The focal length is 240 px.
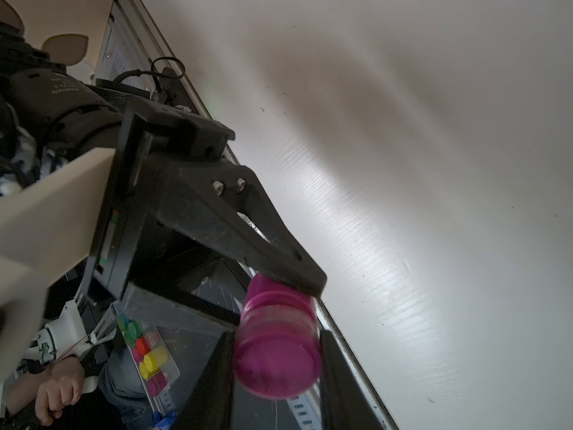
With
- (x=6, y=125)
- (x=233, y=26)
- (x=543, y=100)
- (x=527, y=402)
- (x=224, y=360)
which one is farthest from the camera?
(x=233, y=26)

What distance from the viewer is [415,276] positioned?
230 mm

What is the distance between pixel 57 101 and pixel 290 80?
0.667 ft

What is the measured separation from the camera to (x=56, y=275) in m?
0.096

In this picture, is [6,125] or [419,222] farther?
[419,222]

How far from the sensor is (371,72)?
222 millimetres

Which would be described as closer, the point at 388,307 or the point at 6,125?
the point at 6,125

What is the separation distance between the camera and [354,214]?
0.249 metres

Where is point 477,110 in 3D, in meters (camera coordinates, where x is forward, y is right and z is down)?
(0.192, 0.144, -0.074)

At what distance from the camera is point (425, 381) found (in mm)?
240

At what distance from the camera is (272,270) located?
0.331ft

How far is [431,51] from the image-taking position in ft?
0.655

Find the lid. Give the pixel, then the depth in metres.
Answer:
(275, 365), 0.083 metres

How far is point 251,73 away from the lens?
0.935 ft

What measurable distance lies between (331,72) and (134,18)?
380 mm

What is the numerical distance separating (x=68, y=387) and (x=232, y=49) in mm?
894

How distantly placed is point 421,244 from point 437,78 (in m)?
0.128

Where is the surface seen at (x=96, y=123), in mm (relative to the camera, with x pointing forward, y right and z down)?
(127, -106, -47)
